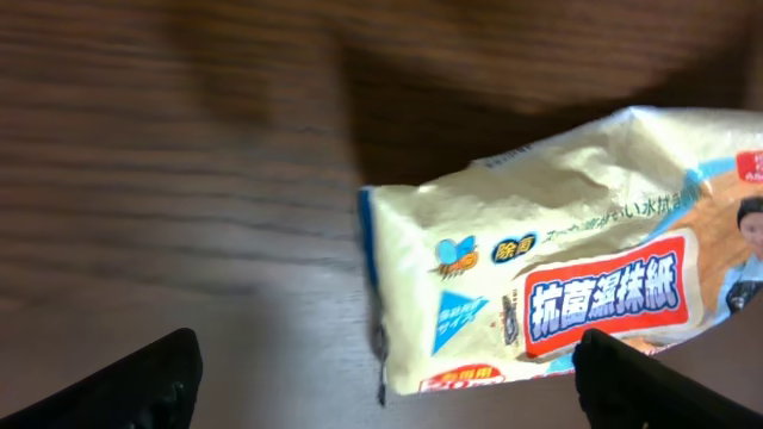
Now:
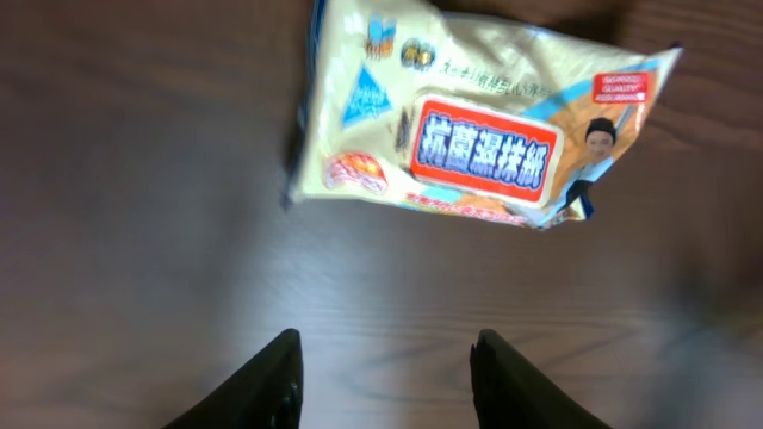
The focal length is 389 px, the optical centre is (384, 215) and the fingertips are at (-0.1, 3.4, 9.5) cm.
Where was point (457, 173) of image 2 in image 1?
[575, 327]
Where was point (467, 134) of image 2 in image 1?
[583, 287]
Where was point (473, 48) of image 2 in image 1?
[573, 201]
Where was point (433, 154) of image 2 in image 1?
[546, 323]
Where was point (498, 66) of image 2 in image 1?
[604, 193]
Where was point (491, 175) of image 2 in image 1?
[614, 312]
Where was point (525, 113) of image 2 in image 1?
[647, 238]
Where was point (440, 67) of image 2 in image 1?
[543, 239]
